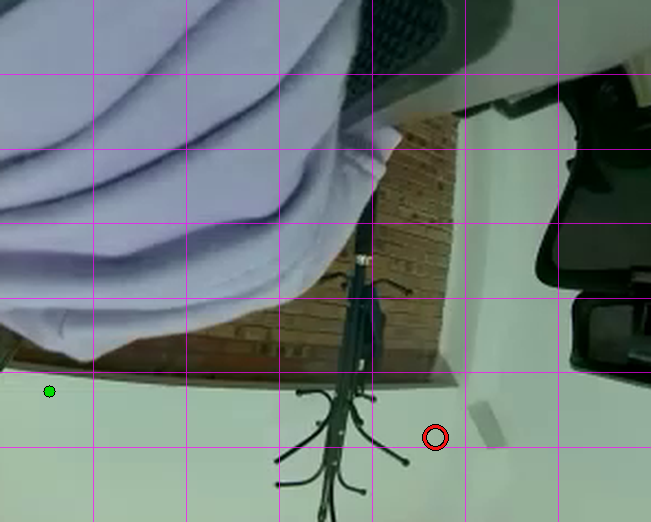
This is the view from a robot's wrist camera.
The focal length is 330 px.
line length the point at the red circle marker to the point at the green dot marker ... 4.8 feet.
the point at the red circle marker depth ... 4.3 feet.
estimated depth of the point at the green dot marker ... 2.4 feet.
